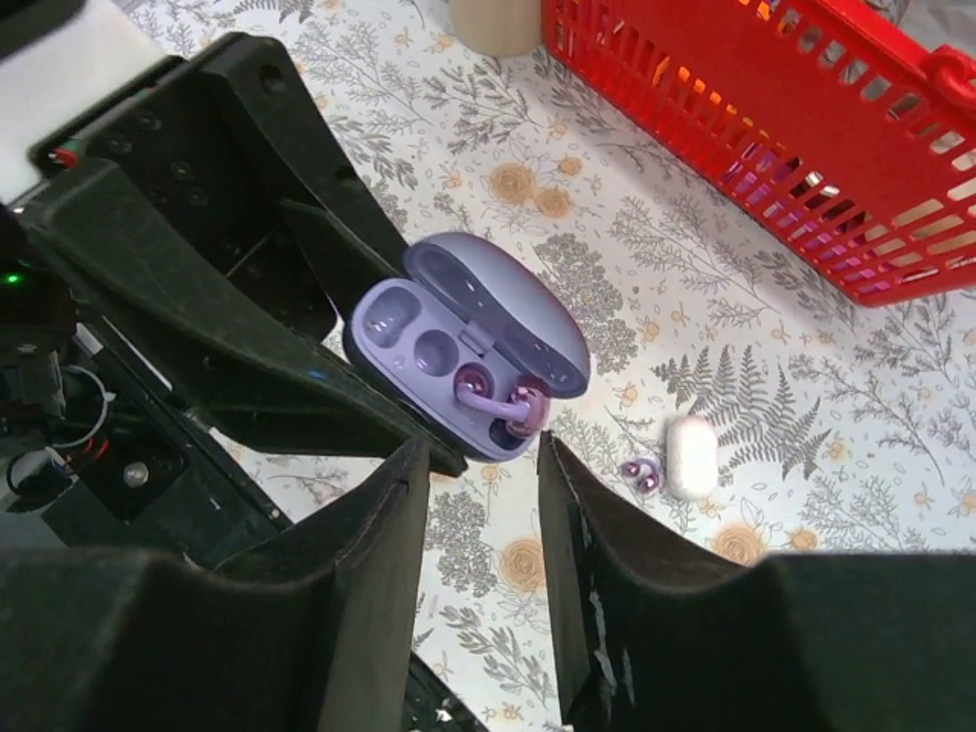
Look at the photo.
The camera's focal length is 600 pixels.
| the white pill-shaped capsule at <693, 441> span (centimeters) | 6.6 |
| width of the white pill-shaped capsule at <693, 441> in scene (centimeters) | 3.9 |
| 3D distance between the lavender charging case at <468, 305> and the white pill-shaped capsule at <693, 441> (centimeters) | 35.7 |
